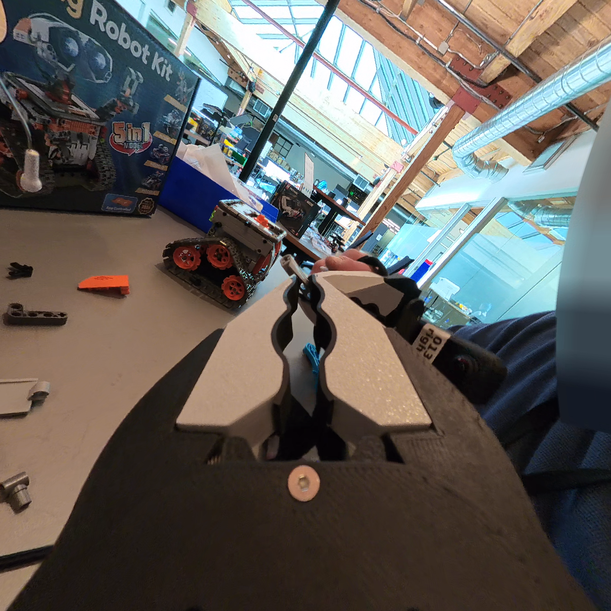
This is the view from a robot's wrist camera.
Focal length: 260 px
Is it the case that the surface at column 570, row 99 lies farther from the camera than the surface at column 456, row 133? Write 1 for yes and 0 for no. 0
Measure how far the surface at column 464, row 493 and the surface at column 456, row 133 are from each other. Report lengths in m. approx 5.60 metres
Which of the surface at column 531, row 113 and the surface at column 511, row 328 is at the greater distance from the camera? My answer is the surface at column 531, row 113.
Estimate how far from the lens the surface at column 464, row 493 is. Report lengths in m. Its depth is about 0.05 metres.
